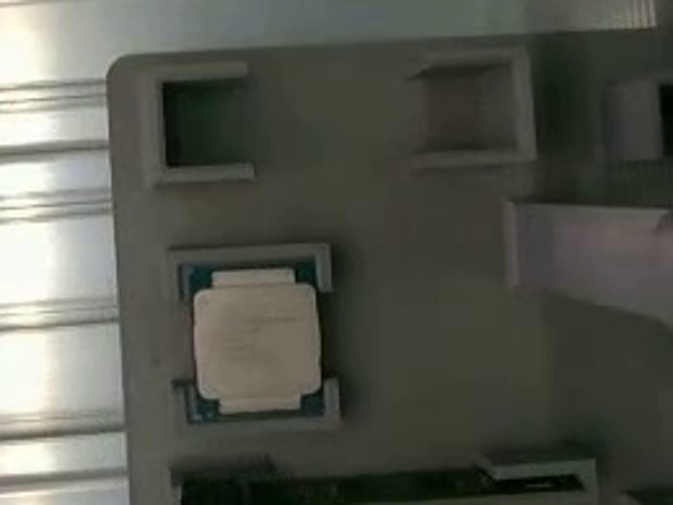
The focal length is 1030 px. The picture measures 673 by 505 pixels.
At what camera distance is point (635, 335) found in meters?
0.397

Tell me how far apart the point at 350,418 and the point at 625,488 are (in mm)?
104

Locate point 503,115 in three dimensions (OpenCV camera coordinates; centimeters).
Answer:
(5.6, -4.7, 35.7)

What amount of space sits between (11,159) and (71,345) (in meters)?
0.071

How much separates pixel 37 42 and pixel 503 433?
0.220 metres

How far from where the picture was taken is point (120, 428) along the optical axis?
372mm

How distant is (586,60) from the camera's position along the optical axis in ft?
1.265

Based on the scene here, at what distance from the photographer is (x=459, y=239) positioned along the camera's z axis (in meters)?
0.382

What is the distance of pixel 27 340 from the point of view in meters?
0.364

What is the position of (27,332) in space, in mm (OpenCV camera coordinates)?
(-112, 29, 363)

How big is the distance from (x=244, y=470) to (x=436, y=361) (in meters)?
0.079

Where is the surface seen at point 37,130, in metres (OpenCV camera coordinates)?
(-0.108, -0.044, 0.359)

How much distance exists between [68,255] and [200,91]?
7.6 centimetres

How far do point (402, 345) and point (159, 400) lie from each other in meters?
0.089

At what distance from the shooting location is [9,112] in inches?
14.04

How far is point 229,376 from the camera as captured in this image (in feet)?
1.170

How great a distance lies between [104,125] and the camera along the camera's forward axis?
1.189 ft

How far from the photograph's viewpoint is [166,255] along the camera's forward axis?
0.353 meters
